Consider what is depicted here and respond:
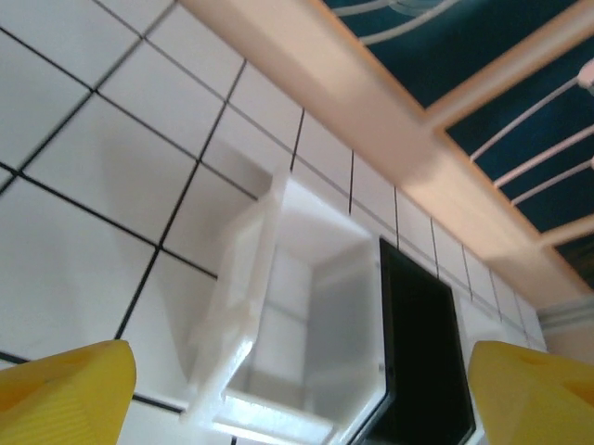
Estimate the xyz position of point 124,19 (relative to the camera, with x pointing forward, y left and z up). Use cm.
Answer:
(35.4, 16.6, 20.0)

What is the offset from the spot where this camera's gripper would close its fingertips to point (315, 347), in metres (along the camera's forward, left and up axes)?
(0.225, -0.016, -0.072)

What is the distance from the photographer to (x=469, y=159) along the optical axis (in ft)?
1.807

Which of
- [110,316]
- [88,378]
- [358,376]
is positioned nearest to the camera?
[88,378]

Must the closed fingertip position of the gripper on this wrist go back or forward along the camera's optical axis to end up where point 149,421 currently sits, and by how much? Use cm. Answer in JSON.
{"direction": "forward", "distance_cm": 12.7}

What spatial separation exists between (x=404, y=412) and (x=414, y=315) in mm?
98

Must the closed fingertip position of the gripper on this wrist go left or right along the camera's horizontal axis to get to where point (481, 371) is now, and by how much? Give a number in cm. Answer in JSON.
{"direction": "right", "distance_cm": 4.4}

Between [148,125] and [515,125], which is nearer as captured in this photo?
[148,125]

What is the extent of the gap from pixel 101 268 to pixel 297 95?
0.359 m

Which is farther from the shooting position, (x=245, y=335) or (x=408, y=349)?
(x=408, y=349)

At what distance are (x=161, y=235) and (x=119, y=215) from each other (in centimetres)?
3.3

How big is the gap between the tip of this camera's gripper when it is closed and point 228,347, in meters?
0.123

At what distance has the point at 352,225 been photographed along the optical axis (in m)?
0.322

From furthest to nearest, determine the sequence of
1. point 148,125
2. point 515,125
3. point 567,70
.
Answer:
point 515,125 > point 567,70 > point 148,125

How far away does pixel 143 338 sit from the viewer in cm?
24.0

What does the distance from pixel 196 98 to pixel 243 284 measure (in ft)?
0.742

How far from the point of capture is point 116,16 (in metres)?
0.349

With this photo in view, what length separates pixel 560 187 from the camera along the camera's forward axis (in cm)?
57.1

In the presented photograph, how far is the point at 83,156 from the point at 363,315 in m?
0.244

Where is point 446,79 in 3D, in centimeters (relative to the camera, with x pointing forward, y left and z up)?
(46.3, -19.3, 18.5)

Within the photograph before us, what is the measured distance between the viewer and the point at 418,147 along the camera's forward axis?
1.788 feet

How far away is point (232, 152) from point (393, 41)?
24.1 centimetres

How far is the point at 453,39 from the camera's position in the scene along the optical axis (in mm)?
427

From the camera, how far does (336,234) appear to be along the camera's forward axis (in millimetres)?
330

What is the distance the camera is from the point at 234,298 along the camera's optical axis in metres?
0.239

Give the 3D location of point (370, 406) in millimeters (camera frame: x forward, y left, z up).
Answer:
(253, -52, -126)

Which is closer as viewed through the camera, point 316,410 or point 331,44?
point 316,410
